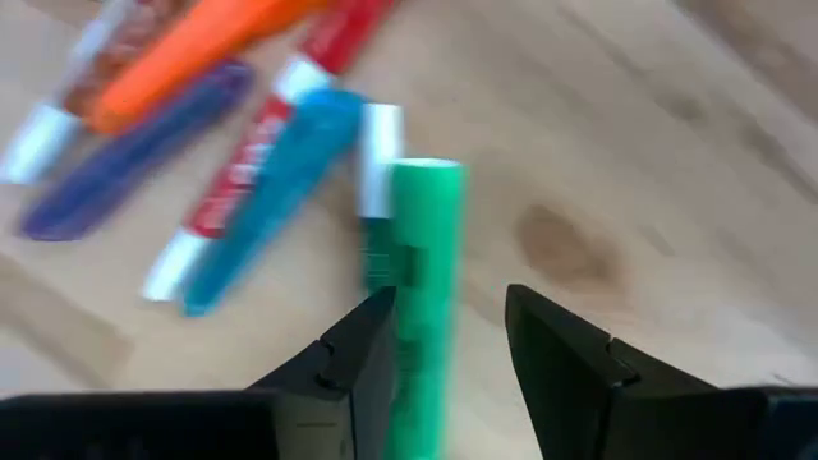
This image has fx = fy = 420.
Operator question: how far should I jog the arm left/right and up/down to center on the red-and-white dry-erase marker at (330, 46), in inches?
1.2 inches left, then 2.5 inches up.

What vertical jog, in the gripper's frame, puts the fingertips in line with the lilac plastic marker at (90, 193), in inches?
0.9 inches up.

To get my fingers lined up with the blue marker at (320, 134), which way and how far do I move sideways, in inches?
1.4 inches left.

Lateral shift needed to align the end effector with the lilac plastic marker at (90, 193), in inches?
4.2 inches left.

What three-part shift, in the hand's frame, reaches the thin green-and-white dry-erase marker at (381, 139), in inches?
0.7 inches left, then 1.6 inches up, then 0.7 inches forward.

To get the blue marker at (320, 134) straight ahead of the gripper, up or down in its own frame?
Up.

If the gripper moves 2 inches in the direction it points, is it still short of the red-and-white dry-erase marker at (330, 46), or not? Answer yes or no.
No.

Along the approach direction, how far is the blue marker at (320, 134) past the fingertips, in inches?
0.7 inches.

